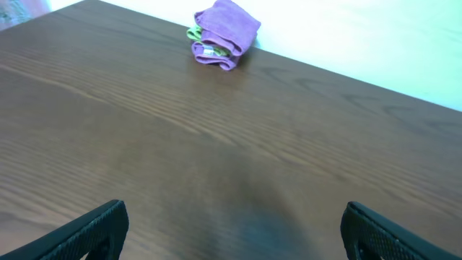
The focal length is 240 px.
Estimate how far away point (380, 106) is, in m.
0.531
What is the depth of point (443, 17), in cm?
49.3
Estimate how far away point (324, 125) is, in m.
0.446
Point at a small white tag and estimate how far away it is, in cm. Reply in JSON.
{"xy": [209, 51], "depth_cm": 49.2}
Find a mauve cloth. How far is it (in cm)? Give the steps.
Position in the image: (227, 62)
Edge pixels: (191, 49), (236, 65)
Span in the image = sqrt((236 - 191)^2 + (65 - 49)^2) = 48 px
Real span ≈ 10.5 cm
Depth = focal length * real span / span in the image = 240 * 10.5 / 48 = 52.5 cm
